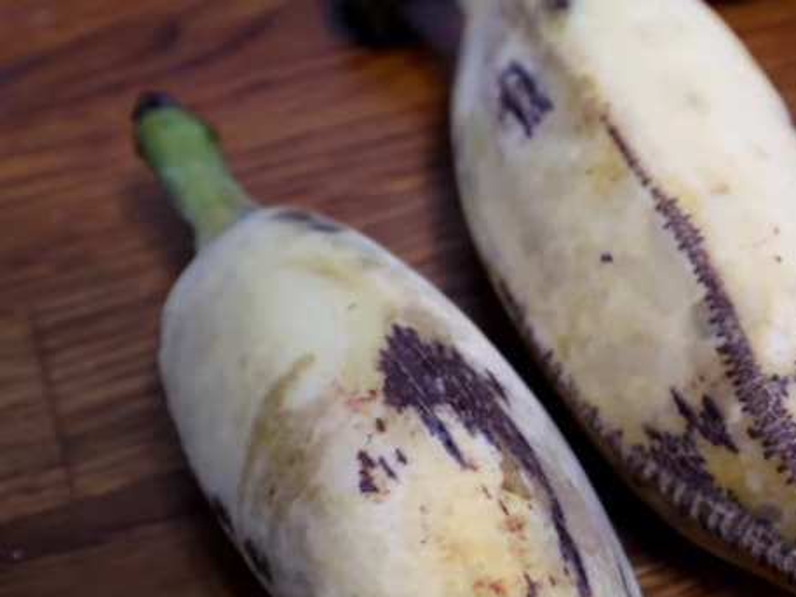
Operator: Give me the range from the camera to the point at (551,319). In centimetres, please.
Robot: 29.6 centimetres
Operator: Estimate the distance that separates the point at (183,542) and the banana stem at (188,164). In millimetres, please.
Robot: 61 millimetres
